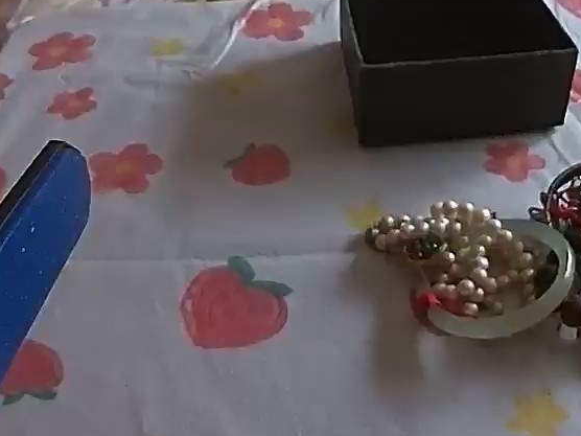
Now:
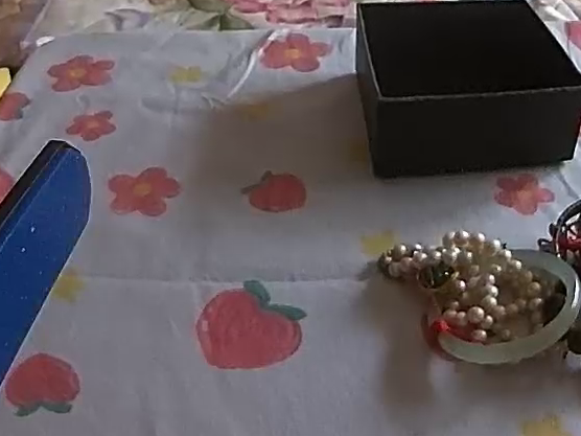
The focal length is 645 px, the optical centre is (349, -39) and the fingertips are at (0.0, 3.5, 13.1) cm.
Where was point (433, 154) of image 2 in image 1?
[419, 122]
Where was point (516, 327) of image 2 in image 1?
[508, 300]
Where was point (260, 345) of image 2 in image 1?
[245, 323]
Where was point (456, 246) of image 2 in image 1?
[444, 216]
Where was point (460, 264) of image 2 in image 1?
[449, 235]
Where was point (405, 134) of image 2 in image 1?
[391, 102]
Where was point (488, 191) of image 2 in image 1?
[477, 159]
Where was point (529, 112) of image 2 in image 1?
[517, 77]
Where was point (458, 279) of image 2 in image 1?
[447, 251]
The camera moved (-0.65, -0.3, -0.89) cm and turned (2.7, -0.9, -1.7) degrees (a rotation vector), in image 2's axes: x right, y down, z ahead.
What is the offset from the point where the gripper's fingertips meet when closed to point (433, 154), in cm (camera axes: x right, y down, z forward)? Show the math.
In image 1: (419, 122)
Lens distortion: small
Without the rotation = (419, 122) rotated by (-2.7, 0.9, 1.7) degrees = (425, 157)
Parallax in x = 425 - 433 = -8 px, too small to triangulate
Depth by eye ~ 35.9 cm
Right of the camera ~ 4.9 cm
Down from the camera ~ 11.1 cm
From the fingertips = (right, down, depth) - fingertips = (4.9, 11.1, 35.9) - (0.0, 3.5, 13.1) = (4.9, 7.6, 22.8) cm
Between the fingers? no
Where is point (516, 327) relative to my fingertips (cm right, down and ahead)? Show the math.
In image 1: (508, 300)
Lens distortion: too large to triangulate
Depth by eye ~ 25.4 cm
Right of the camera ~ 7.7 cm
Down from the camera ~ 16.8 cm
From the fingertips = (right, down, depth) - fingertips = (7.7, 16.8, 25.4) - (0.0, 3.5, 13.1) = (7.7, 13.3, 12.3) cm
Between the fingers? no
